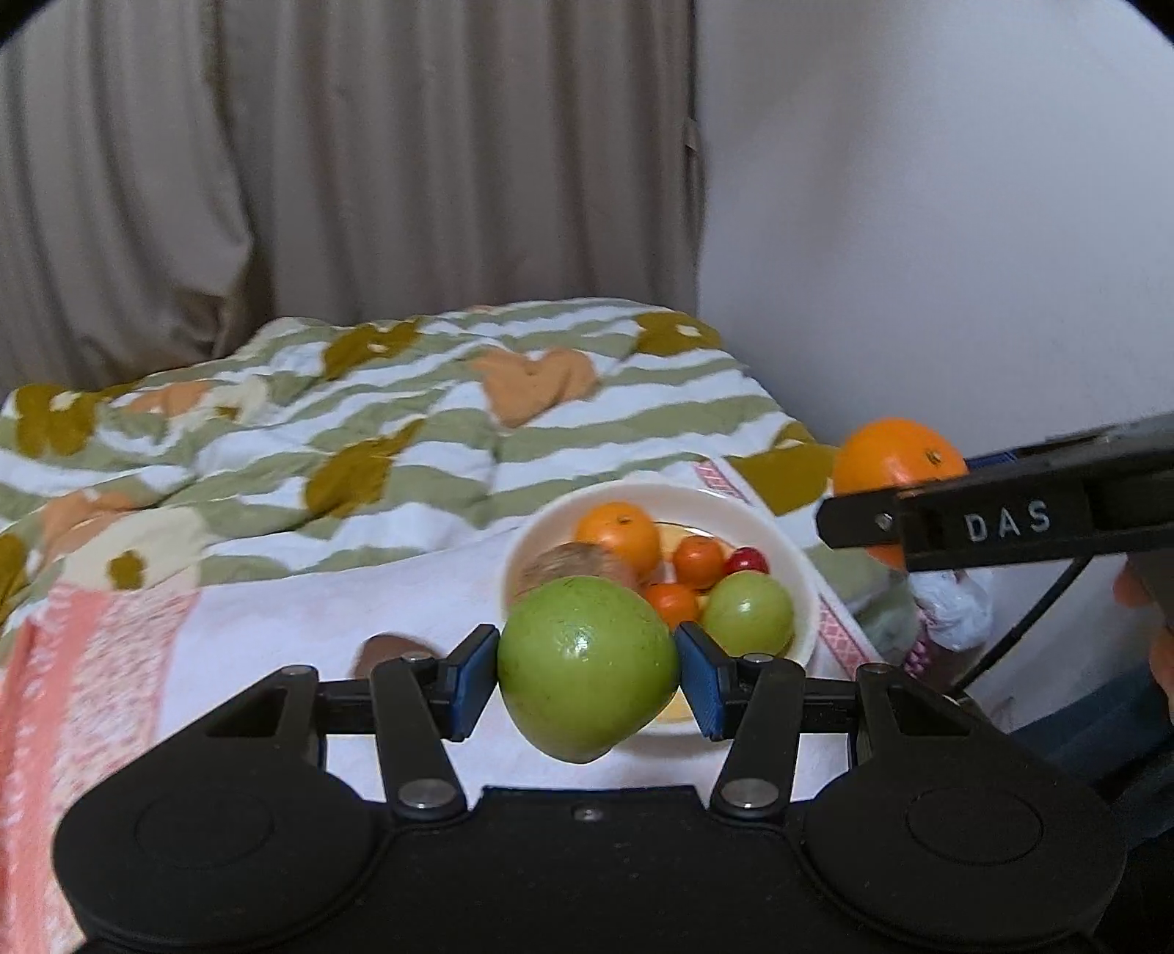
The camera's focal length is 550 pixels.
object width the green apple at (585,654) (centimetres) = 5
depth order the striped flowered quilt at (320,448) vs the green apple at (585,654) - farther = striped flowered quilt
